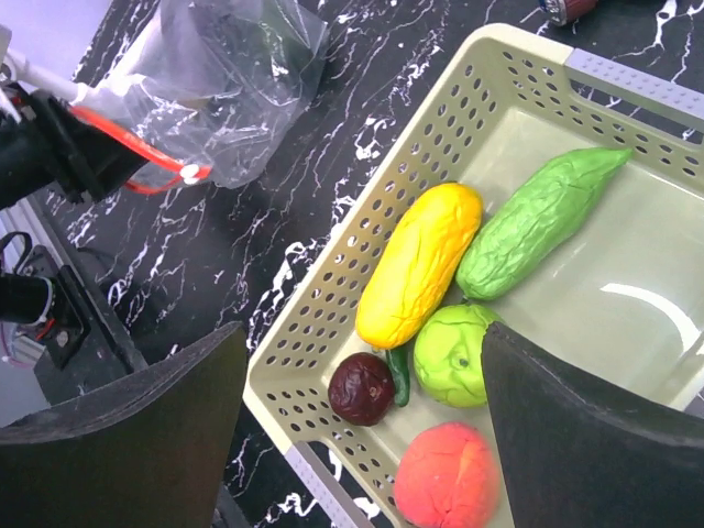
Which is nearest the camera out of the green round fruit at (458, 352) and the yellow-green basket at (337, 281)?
The green round fruit
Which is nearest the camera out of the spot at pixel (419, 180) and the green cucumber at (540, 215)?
The green cucumber at (540, 215)
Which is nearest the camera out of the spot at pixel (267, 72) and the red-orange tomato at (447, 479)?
The red-orange tomato at (447, 479)
